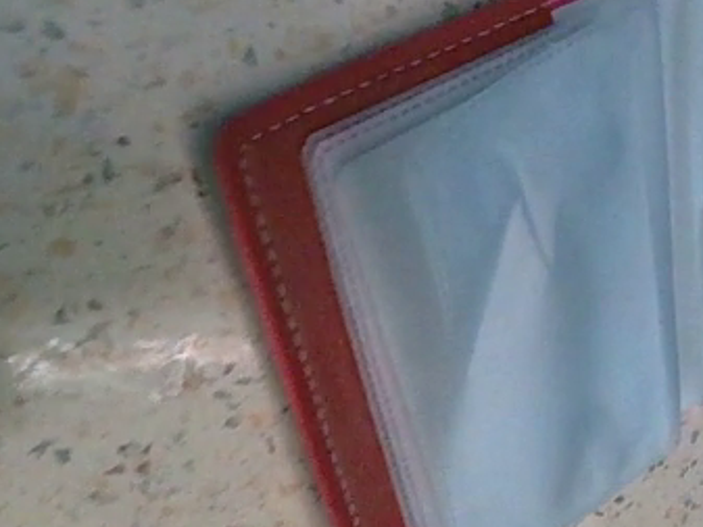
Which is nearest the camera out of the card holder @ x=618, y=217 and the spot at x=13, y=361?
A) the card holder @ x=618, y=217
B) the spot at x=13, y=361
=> B)
